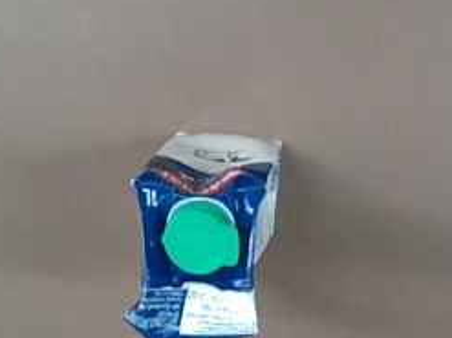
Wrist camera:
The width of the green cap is 3.4 cm.
